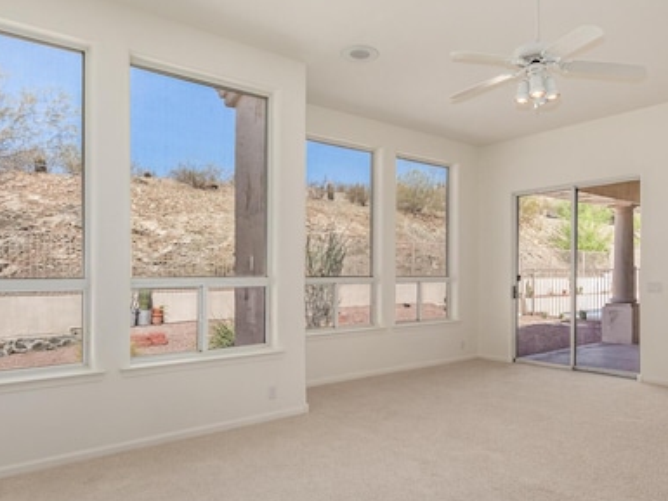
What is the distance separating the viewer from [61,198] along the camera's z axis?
3644 millimetres

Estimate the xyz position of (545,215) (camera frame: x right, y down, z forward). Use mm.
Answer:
(2741, -446, 6687)

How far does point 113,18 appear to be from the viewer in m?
3.78

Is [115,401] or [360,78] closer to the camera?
[115,401]

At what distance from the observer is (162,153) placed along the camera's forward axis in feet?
13.5

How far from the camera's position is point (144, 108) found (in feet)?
13.2

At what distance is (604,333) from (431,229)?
8.50 ft

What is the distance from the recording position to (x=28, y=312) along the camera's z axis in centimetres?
350

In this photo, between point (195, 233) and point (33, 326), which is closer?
point (33, 326)

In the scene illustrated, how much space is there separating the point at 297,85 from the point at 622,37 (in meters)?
2.57

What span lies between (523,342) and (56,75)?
592cm

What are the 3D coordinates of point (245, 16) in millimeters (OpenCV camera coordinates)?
(-611, -1652, 3894)

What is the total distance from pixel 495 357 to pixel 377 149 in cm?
322

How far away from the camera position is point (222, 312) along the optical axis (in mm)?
4287

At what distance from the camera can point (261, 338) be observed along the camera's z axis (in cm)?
446

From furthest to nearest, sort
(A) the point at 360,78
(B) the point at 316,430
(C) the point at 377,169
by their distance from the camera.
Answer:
(C) the point at 377,169 → (A) the point at 360,78 → (B) the point at 316,430

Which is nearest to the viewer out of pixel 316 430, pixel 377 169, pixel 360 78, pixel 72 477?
pixel 72 477

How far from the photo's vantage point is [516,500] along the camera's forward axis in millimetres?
2688

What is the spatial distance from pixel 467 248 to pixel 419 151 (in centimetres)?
152

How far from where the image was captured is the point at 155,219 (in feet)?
13.3

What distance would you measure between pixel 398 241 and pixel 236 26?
3.26 m

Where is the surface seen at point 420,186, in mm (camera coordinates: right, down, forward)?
(1132, -822, 6825)
